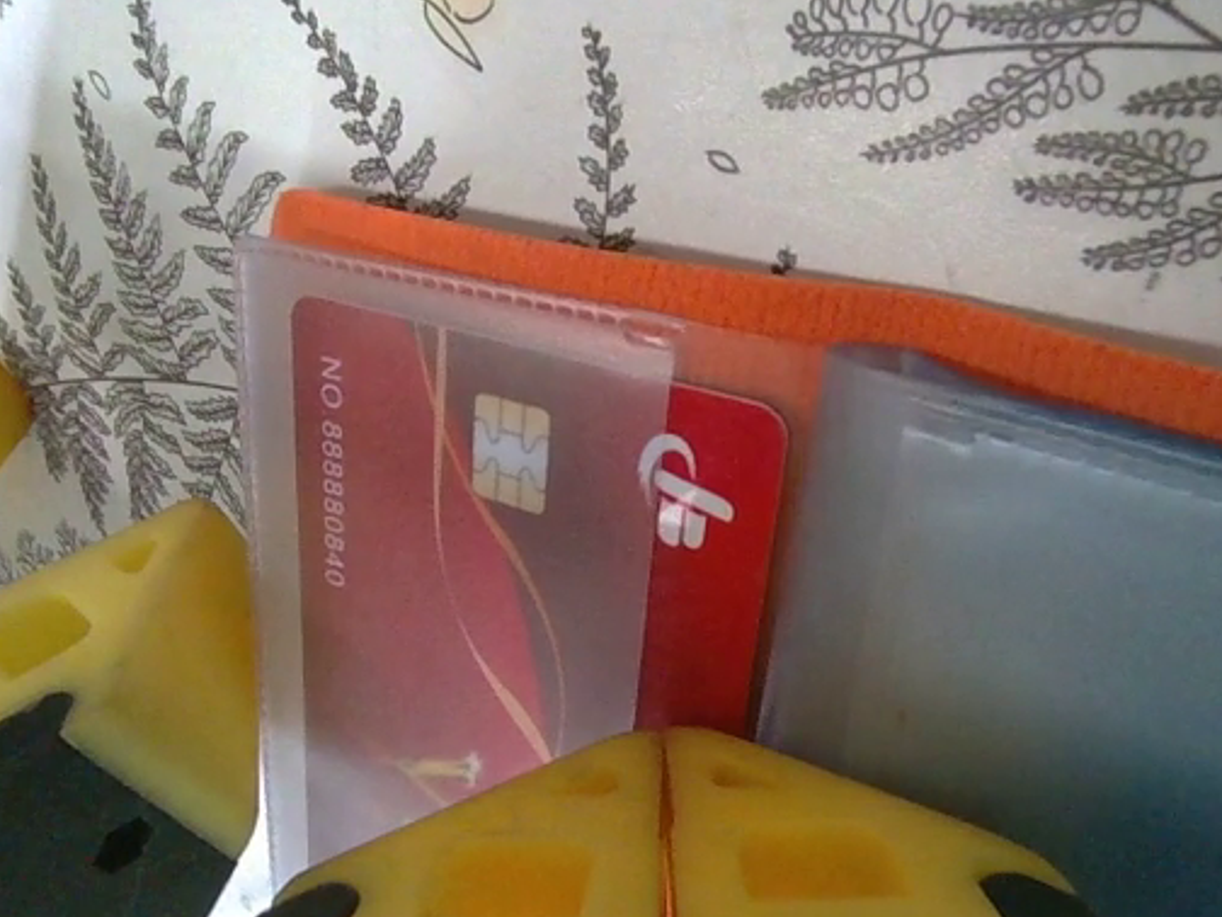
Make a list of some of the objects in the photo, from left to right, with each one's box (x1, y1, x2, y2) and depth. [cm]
- red bank card: [291, 298, 662, 861]; 9.4 cm
- red bank card: [638, 383, 788, 735]; 8.2 cm

